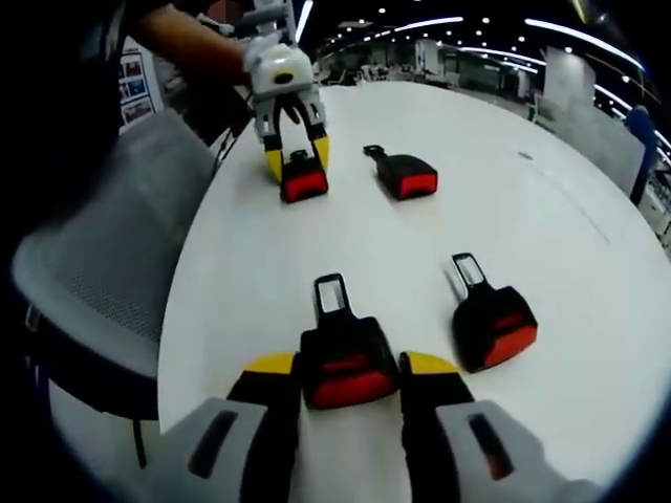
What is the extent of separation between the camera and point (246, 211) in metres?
0.241

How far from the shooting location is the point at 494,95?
10.493 feet

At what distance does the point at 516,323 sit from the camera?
0.091 m

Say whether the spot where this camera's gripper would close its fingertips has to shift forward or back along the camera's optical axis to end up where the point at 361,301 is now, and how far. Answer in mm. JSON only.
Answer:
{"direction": "forward", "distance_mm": 27}

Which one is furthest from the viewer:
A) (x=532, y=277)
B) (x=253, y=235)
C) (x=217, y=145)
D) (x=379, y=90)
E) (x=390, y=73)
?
(x=390, y=73)

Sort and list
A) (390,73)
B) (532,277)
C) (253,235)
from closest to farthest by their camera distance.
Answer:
1. (532,277)
2. (253,235)
3. (390,73)

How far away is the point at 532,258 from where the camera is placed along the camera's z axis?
15.5 centimetres

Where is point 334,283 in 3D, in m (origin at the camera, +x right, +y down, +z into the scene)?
(-0.005, 0.019, 0.162)

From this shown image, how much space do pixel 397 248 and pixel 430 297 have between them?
0.050 meters

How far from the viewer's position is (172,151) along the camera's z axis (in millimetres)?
263

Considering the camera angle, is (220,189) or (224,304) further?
(220,189)

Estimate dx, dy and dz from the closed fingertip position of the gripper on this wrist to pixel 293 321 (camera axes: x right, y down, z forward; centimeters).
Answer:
(-3.8, -1.7, 2.2)

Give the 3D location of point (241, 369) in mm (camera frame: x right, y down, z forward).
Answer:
(-68, 76, 125)

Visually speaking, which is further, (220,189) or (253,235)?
(220,189)

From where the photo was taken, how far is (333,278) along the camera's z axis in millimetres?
160

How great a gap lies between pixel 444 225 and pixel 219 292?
21.2cm

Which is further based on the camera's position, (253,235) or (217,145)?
(217,145)

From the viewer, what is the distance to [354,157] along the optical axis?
11.87 inches

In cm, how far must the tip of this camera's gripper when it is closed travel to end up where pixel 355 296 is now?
4.6

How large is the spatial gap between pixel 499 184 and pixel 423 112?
39.8 centimetres

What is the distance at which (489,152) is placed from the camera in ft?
1.005

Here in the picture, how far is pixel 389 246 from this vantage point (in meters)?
0.182

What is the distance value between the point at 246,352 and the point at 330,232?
4.91 inches

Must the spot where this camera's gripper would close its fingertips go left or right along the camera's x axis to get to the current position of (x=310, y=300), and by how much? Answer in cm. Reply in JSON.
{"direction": "left", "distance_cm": 2.7}

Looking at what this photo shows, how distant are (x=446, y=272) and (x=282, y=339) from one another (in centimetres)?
13.0

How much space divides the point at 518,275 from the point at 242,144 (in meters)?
0.571

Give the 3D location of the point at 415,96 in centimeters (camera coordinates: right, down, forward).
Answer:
(29.6, -64.5, 68.4)
